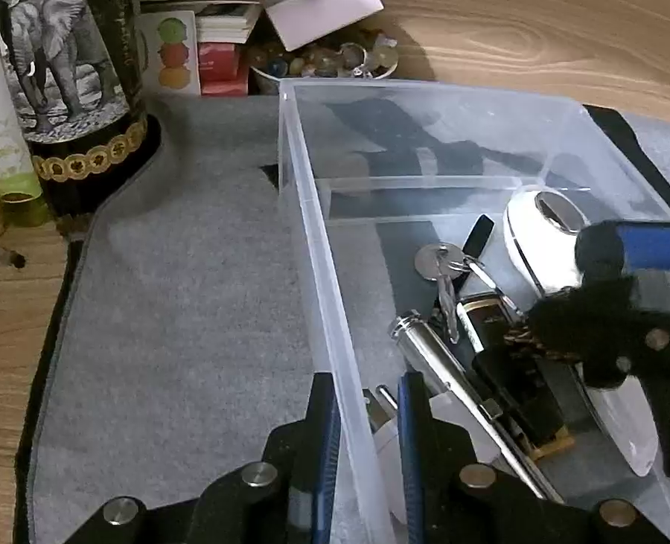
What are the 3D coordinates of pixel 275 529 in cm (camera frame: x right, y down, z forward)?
(-1.1, 4.4, 6.9)

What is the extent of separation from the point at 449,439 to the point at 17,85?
0.217 m

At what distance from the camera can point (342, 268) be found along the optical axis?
22.2cm

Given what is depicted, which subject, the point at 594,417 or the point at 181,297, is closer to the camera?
the point at 594,417

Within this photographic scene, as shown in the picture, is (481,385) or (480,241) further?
(480,241)

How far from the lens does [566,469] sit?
0.157 metres

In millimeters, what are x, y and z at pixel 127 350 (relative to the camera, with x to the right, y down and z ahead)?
(-91, 34, 185)

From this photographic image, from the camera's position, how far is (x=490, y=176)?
0.246 metres

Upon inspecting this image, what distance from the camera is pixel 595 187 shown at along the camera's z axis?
0.210 m

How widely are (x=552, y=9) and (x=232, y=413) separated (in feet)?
1.363

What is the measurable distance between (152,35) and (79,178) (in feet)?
0.325

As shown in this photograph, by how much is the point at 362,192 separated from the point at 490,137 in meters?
0.075

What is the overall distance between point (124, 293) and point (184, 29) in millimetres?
153

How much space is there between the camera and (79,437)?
15.6 centimetres

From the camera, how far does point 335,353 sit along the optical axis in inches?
4.33

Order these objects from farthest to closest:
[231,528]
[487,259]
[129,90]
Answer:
[487,259] → [129,90] → [231,528]

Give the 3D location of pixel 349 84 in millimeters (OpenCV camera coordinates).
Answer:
(6, -85, 196)

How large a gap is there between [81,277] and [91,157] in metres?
0.057

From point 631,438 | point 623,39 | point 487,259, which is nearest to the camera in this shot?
point 631,438

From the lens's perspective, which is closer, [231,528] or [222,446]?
[231,528]

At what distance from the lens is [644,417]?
156 mm

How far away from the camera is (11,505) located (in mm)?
138

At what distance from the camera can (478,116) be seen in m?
0.217
